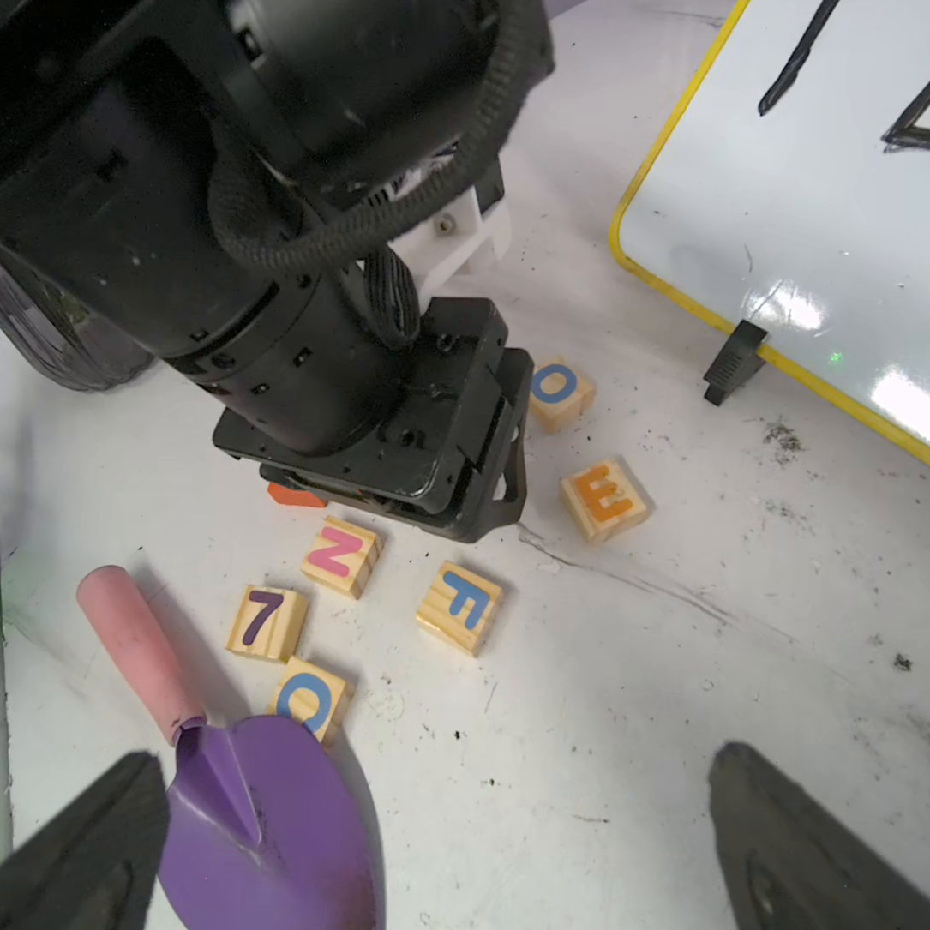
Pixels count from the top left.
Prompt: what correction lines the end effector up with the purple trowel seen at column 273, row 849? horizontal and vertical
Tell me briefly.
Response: Translate 5.9 centimeters left and 13.4 centimeters down.

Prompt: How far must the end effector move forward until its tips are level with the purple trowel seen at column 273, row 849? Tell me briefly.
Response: Something like 6.9 centimeters.

